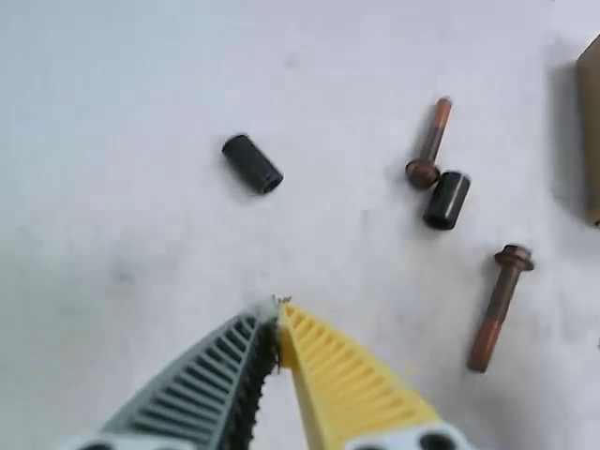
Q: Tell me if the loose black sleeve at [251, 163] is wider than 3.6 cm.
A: No.
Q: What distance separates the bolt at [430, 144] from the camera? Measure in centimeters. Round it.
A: About 26 cm.
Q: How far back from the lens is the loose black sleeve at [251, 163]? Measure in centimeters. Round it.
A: About 23 cm.
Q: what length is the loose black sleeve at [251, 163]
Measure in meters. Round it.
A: About 0.04 m.
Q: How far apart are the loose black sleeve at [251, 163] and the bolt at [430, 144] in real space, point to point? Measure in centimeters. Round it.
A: About 11 cm.
